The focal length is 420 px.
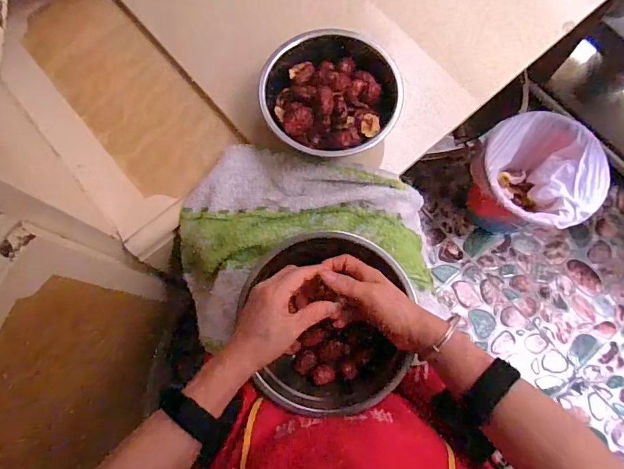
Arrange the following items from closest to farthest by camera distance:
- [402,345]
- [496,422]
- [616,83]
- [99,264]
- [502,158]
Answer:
[496,422] < [402,345] < [99,264] < [502,158] < [616,83]

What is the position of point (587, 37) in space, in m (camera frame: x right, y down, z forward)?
(0.567, -0.404, 0.868)

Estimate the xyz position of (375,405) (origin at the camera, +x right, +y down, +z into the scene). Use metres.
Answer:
(0.066, 0.177, 0.436)

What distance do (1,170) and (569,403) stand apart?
1.035m

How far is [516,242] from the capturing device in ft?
3.069

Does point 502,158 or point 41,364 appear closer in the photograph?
point 41,364

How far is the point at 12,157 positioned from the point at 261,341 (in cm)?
39.9

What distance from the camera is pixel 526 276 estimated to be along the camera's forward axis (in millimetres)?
916

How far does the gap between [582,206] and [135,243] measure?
71.4cm

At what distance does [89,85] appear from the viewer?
0.577m

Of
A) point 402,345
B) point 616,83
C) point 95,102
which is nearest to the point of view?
point 402,345

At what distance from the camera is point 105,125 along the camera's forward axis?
0.557 meters

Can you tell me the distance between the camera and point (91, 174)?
562mm

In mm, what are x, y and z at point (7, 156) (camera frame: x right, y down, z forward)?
(-378, -97, 524)

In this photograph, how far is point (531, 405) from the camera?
34.5 cm

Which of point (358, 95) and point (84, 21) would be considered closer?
point (358, 95)

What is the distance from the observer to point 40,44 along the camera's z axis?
0.596 m

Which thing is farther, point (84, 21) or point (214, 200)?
point (84, 21)

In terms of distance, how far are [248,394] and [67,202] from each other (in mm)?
321

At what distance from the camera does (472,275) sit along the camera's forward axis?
0.914 meters

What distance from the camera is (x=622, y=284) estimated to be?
906 millimetres

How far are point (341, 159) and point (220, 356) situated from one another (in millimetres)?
263

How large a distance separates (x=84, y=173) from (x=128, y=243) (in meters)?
0.120
